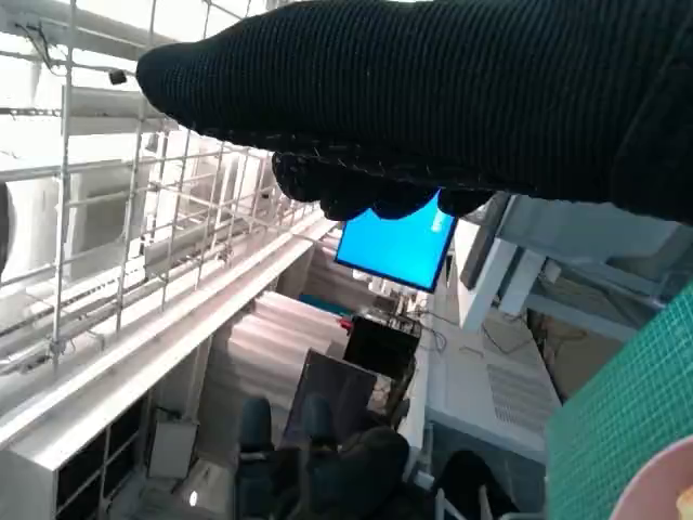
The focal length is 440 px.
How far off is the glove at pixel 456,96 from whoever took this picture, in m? ~0.059 metres
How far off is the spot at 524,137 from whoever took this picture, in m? ~0.058 metres
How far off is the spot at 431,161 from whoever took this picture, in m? ~0.065 metres
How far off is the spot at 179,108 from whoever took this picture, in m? ~0.077 metres
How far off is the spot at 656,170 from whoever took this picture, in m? ~0.052 metres
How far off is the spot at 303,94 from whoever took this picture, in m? ~0.066 metres
